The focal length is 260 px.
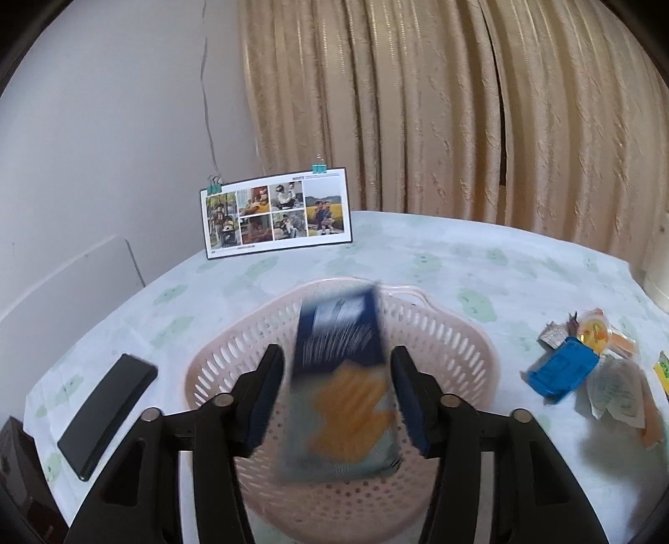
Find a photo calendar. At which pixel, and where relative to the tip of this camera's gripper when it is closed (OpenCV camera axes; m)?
(276, 213), offset (-0.108, -0.165, 0.325)

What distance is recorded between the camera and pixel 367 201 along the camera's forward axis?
95.9cm

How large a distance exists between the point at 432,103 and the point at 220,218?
31.57 inches

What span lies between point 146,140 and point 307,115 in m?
0.631

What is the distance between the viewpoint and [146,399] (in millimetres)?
187

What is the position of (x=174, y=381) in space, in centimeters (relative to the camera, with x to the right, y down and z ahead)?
(-16.3, 9.8, 21.0)

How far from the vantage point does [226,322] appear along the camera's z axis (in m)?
0.291

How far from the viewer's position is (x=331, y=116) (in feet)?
2.665

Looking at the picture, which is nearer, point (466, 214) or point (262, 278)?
point (262, 278)

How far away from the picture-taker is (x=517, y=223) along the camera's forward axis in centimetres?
76.3

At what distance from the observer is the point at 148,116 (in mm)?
582

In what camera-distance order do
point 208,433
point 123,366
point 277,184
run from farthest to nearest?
point 277,184 → point 123,366 → point 208,433

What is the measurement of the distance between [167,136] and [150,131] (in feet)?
0.259

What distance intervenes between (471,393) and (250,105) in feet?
4.214

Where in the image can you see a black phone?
(106, 414)

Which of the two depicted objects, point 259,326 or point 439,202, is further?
point 439,202

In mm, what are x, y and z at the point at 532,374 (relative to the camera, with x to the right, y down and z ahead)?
(174, 80, 167)

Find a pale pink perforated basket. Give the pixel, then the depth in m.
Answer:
(459, 334), 0.158 m

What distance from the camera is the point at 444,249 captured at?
1.387 ft

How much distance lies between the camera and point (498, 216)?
779 millimetres
